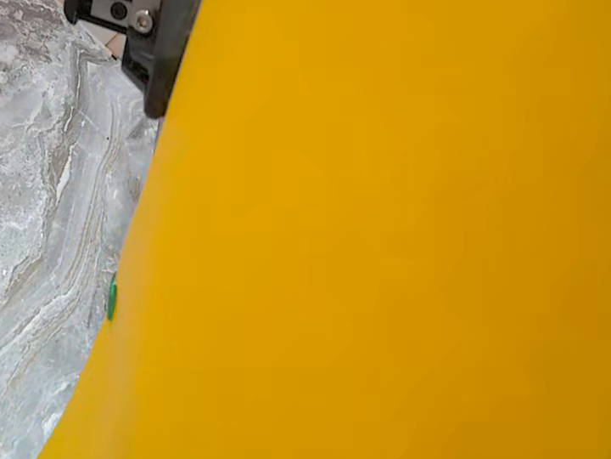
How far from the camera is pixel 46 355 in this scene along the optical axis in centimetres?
33.8

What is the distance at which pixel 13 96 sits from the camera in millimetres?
412

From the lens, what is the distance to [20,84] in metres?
0.43

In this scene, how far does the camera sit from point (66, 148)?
44.2 cm
